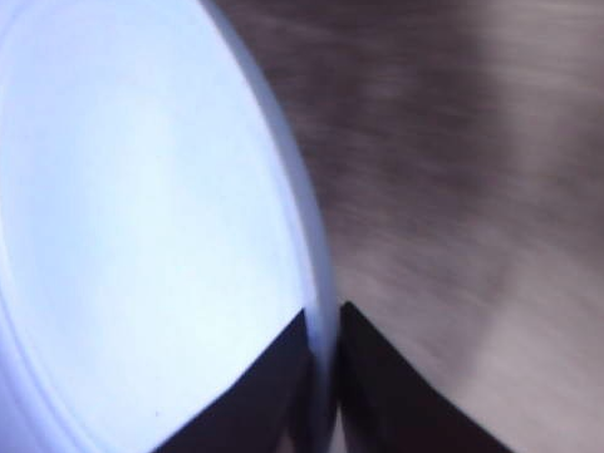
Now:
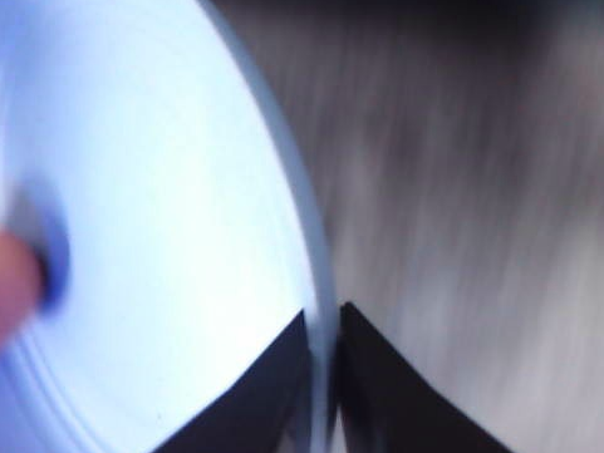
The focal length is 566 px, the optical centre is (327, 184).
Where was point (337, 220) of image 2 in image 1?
hidden
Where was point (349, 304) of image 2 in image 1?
on the gripper
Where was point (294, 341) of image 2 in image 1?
on the gripper
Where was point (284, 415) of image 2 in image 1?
on the gripper
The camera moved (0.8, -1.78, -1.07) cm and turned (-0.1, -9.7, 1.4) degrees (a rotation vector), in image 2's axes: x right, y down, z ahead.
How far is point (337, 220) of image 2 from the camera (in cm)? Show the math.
Match in image 1: hidden, so can't triangulate
Depth by eye ≈ 18.7 cm
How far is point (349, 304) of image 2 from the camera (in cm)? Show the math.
Match in image 1: it moves with the camera, so can't triangulate
Depth by eye ≈ 12.4 cm
